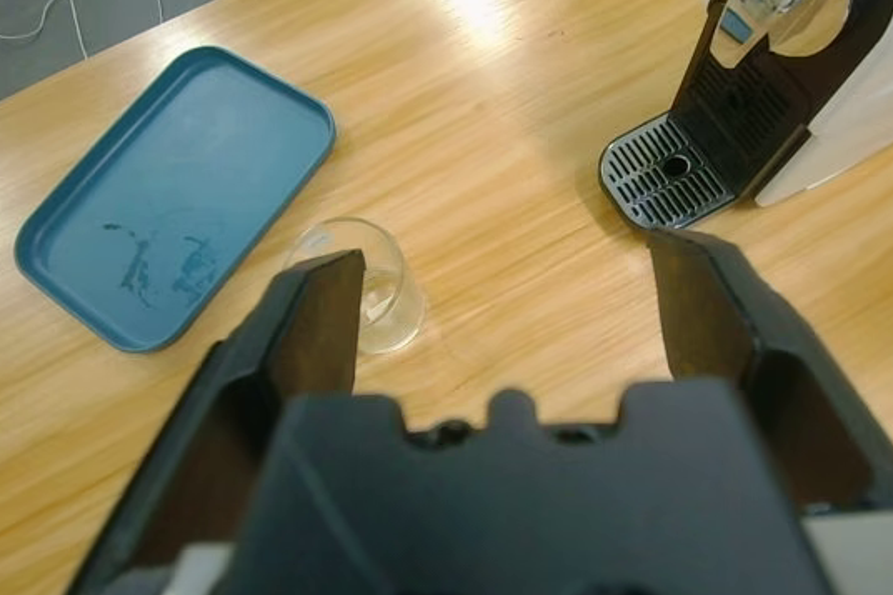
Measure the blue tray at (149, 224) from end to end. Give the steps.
Physical span ≈ 24.1 cm
Edges: (74, 314), (269, 75)
Span in the image = √((269 - 74)² + (314 - 75)²) = 308 px
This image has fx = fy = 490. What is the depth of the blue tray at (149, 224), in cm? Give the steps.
Depth = focal length × physical span / span in the image = 490 × 24.1 / 308 = 38.3 cm
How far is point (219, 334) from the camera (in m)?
0.360
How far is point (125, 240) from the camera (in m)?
0.385
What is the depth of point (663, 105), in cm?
39.9
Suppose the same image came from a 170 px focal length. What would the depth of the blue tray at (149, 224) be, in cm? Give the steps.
Depth = focal length × physical span / span in the image = 170 × 24.1 / 308 = 13.3 cm
